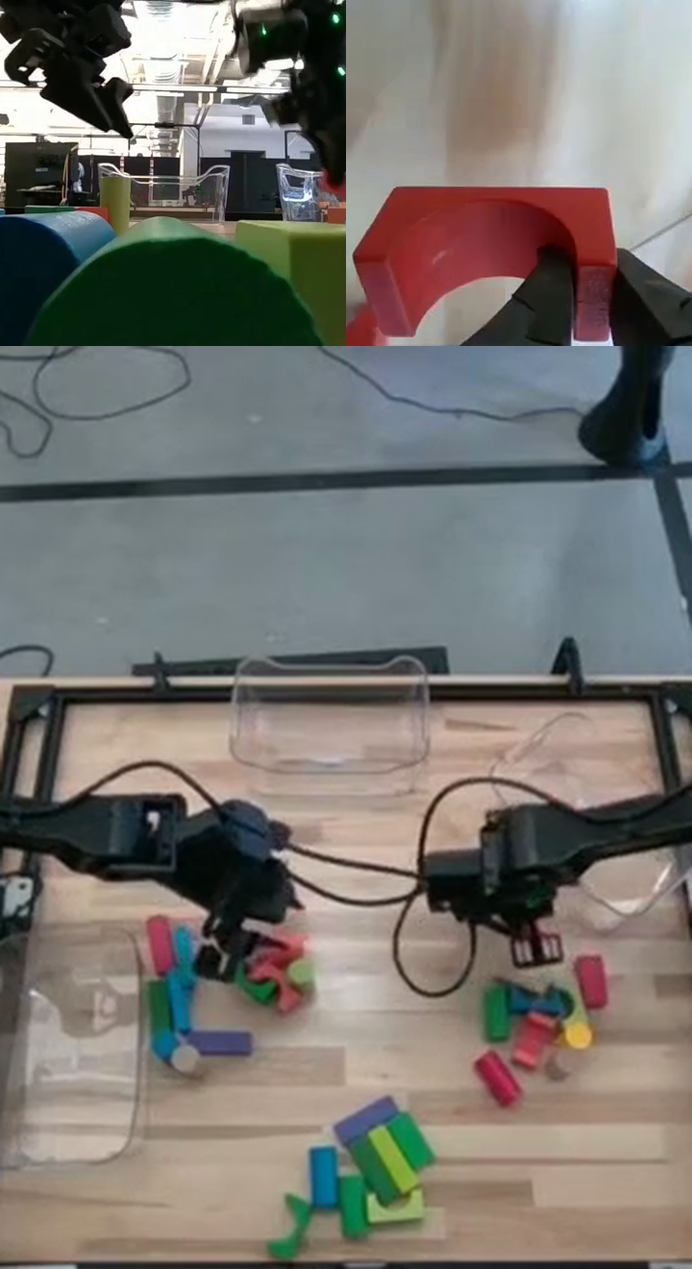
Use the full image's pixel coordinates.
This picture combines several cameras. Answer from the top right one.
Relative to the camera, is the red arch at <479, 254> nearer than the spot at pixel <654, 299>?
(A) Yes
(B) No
(B)

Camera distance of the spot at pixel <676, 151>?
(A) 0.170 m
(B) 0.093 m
(A)

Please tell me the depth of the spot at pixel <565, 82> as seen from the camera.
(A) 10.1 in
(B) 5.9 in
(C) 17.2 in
(B)

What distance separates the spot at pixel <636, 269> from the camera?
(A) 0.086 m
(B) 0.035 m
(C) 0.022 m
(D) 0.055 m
(A)

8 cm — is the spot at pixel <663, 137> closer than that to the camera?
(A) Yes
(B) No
(B)

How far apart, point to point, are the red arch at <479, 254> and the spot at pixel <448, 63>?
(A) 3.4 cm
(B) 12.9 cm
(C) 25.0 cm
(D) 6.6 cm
(D)

